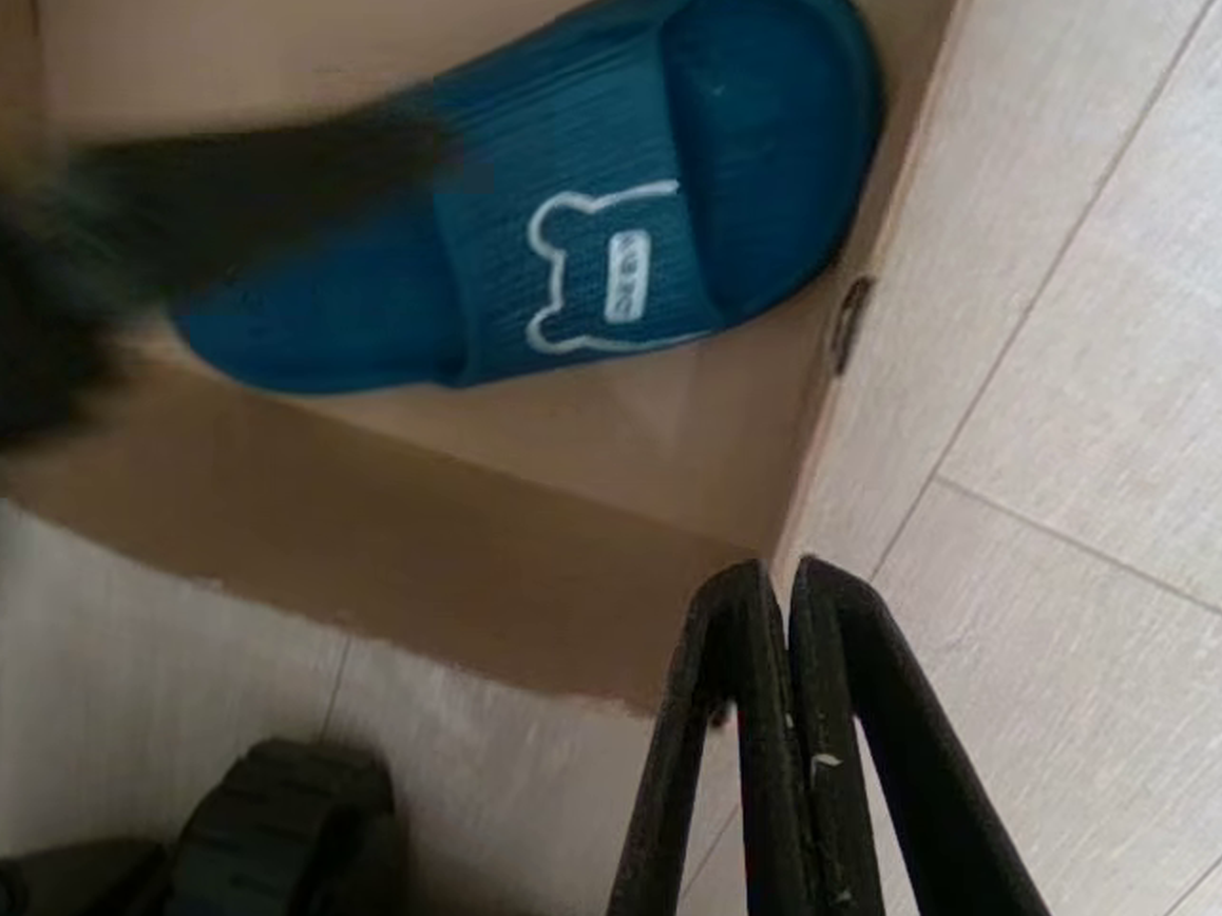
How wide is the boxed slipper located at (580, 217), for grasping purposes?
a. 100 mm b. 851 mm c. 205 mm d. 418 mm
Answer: a
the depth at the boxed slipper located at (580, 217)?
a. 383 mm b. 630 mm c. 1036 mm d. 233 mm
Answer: a
